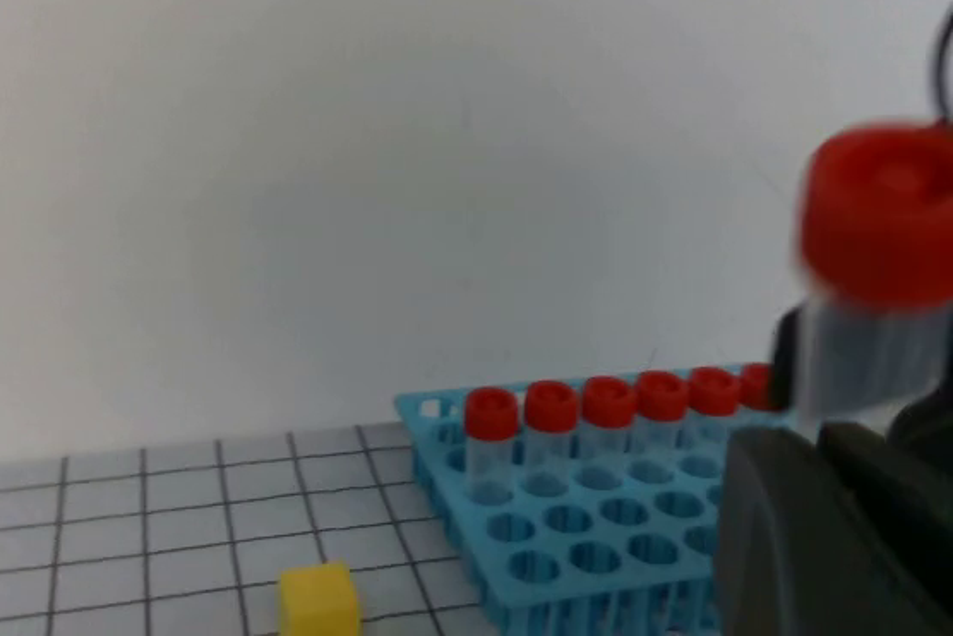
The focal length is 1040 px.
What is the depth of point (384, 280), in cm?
71.1
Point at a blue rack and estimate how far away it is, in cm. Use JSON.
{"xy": [628, 525], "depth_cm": 57.7}
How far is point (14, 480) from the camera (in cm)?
67.7
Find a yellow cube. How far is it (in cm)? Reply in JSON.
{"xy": [321, 602], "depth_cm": 51.5}
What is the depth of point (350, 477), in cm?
69.3
